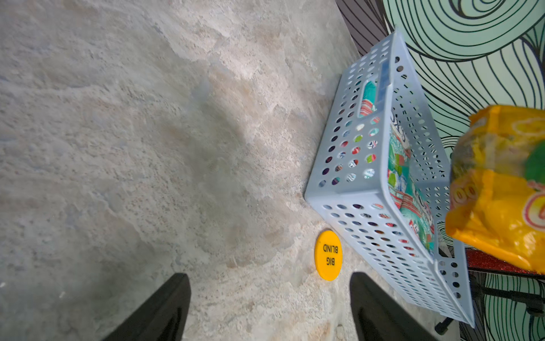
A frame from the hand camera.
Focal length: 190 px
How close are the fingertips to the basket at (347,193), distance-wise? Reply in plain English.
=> Distance from the claw tips to the basket at (347,193) is estimated at 9.7 cm.
